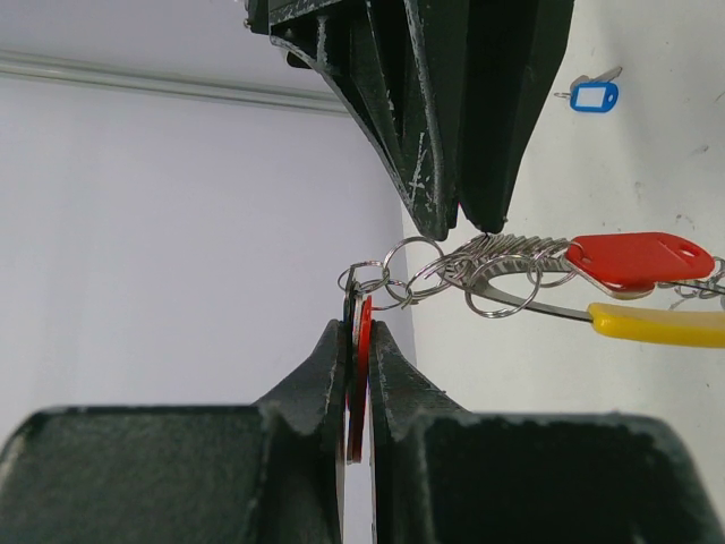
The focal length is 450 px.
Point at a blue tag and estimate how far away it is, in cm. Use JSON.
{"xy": [595, 96], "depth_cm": 35.2}
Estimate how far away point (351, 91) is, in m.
0.168
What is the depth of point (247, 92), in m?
0.831
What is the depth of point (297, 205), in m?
0.791
